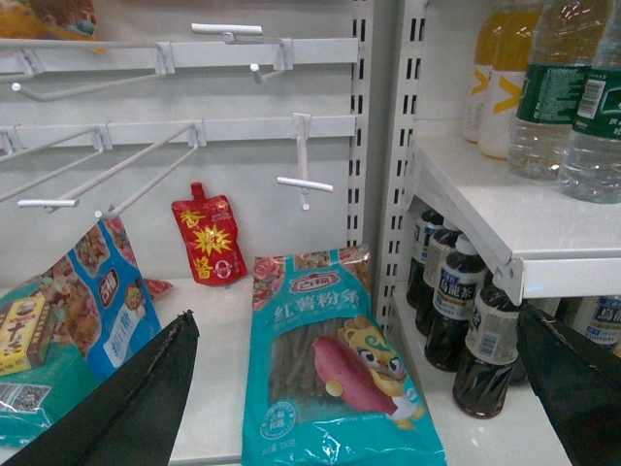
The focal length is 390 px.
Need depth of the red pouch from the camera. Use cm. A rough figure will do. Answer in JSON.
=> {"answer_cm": 64}
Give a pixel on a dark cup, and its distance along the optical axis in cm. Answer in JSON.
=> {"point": null, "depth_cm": null}
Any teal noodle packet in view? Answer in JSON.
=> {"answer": true}
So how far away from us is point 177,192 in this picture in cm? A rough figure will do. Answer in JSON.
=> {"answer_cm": 61}
